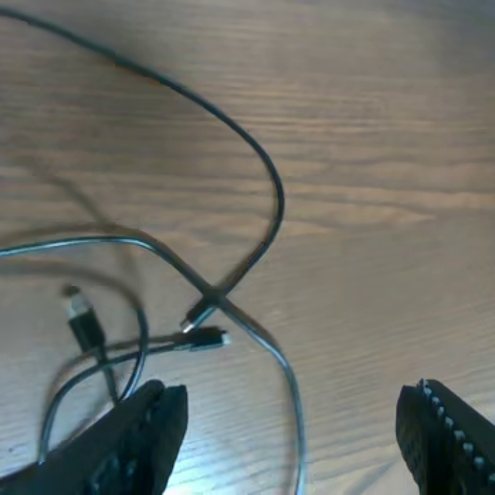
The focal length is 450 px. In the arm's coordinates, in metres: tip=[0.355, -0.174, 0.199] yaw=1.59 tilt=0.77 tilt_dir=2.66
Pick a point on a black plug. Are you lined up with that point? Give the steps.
Black plug: pixel (85, 325)
Going straight down, the gripper lands at: (153, 359)
Error right in the picture ~ -0.041 m
Error up in the picture ~ 0.020 m
Picture right, in the arm's axes = (cos(yaw), sin(yaw)) = (cos(1.59), sin(1.59)) = (-0.019, 1.000)
Picture up, in the arm's axes = (-sin(yaw), cos(yaw)) = (-1.000, -0.019)
Move = error right * picture right + error up * picture up = -0.041 * (-0.019, 1.000) + 0.020 * (-1.000, -0.019) = (-0.019, -0.041) m
New position = tip + move = (0.355, -0.174) + (-0.019, -0.041) = (0.336, -0.215) m
Length of the move = sqrt((-0.019)**2 + (-0.041)**2) = 0.045 m
Lined up (within 0.02 m)? 0.045 >= 0.02, so no
